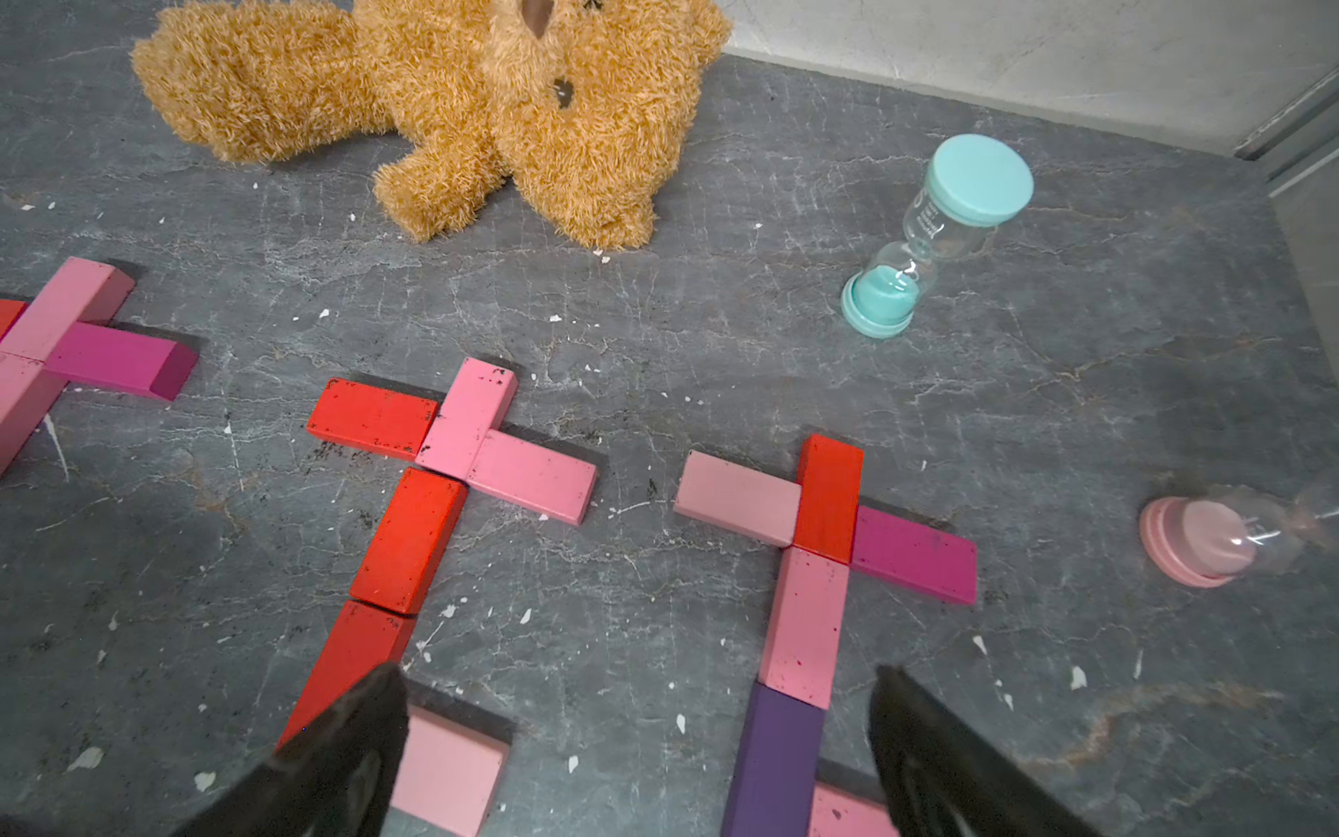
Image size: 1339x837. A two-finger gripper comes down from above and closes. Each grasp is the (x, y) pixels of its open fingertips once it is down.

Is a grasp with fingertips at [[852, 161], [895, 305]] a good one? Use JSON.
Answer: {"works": false, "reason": "slips"}

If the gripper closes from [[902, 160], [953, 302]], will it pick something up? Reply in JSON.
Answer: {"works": true}

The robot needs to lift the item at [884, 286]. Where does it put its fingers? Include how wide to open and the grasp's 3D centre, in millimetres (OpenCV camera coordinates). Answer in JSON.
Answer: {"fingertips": [[884, 189], [999, 266]], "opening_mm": 65, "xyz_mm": [148, -90, 234]}

